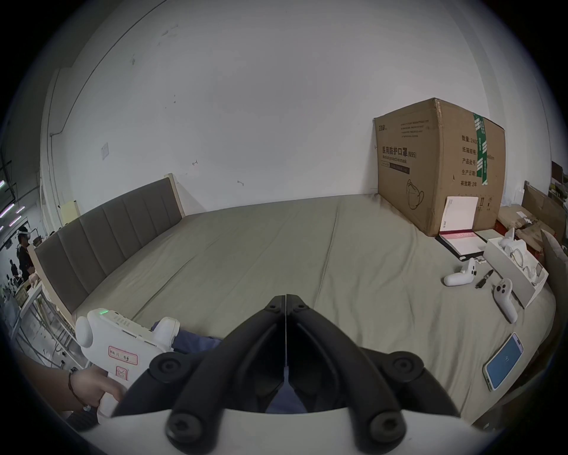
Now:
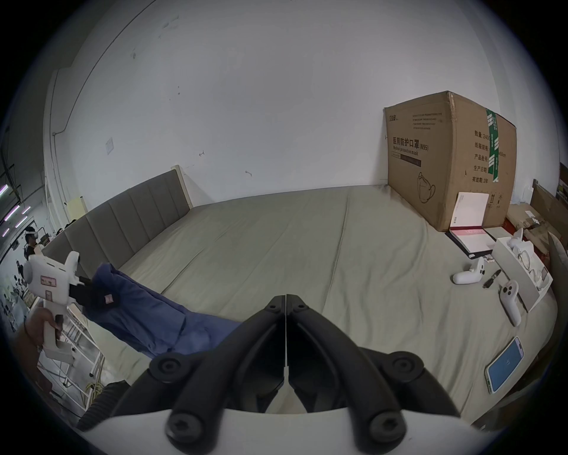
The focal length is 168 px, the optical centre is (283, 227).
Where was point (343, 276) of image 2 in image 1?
[332, 281]
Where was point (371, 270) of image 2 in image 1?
[360, 275]
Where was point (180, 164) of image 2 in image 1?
[173, 172]
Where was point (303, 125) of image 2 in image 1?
[295, 136]
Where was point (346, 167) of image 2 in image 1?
[336, 177]
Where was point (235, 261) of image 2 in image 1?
[225, 268]
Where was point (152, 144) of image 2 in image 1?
[147, 151]
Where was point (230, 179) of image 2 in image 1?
[223, 188]
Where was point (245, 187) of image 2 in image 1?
[236, 197]
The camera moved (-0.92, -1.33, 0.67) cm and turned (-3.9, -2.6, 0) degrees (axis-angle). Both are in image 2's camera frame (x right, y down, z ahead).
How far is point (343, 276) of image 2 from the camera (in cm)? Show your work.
Same point in image 1: (332, 281)
Lens distortion: small
Without the rotation = (332, 281) rotated by (3.9, 2.6, 0) degrees = (339, 269)
Shift in y = 269 - 276 = -7 px, too small to triangulate
Depth: about 39.1 cm
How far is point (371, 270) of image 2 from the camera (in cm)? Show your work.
Same point in image 1: (360, 275)
Lens distortion: too large to triangulate
Depth: about 38.4 cm
